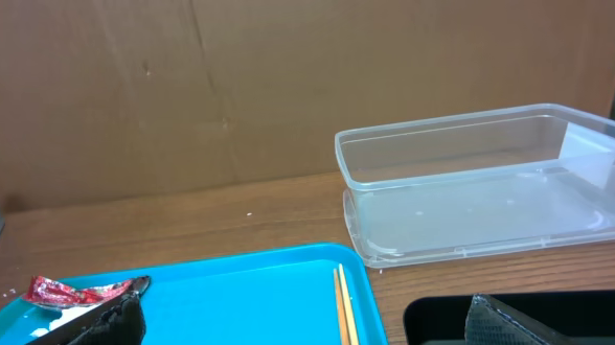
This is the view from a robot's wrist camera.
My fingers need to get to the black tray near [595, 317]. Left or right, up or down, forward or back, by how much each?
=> Right: 22.2 centimetres / down: 12.6 centimetres / forward: 12.2 centimetres
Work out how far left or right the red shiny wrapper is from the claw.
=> Left: 27.9 centimetres
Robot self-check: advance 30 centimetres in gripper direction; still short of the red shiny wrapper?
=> Nope
